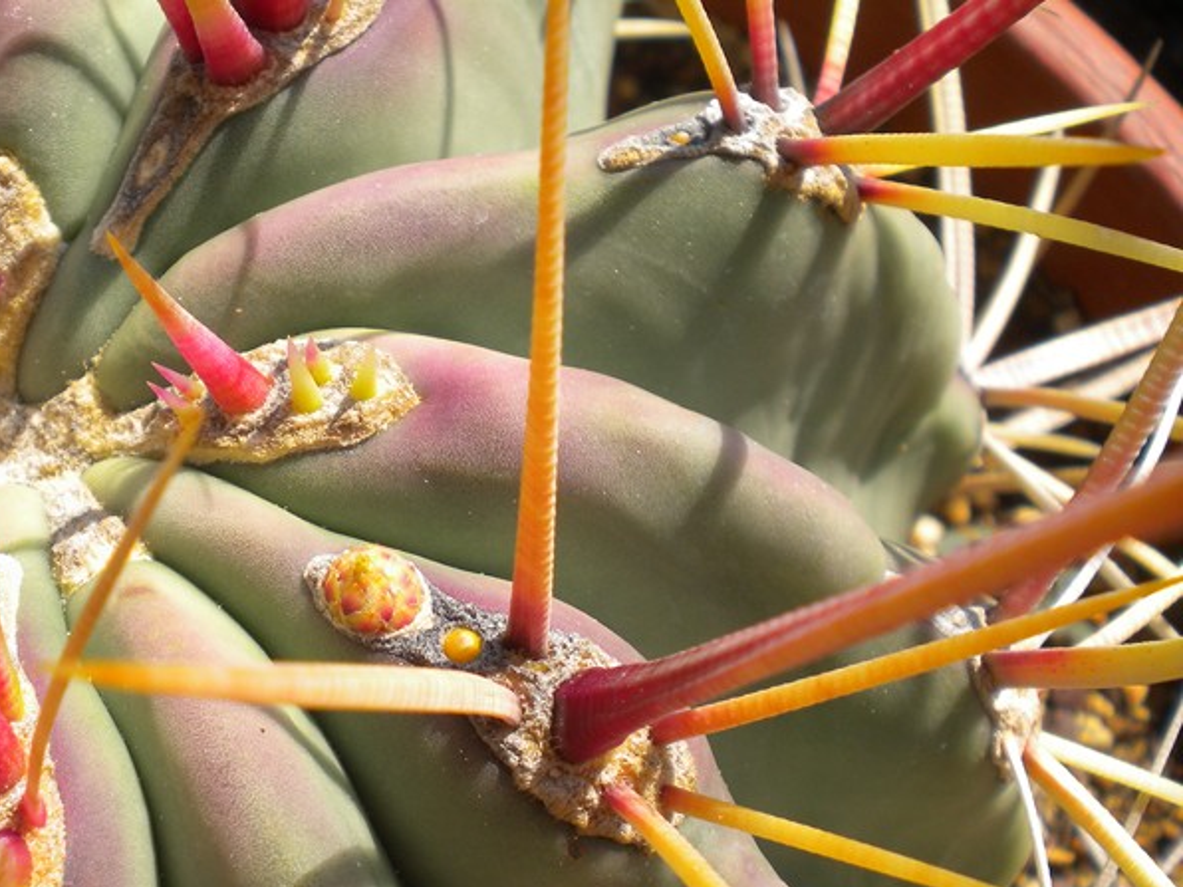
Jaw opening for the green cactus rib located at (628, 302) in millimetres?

20 mm

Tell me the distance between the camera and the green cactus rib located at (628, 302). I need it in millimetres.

158 mm

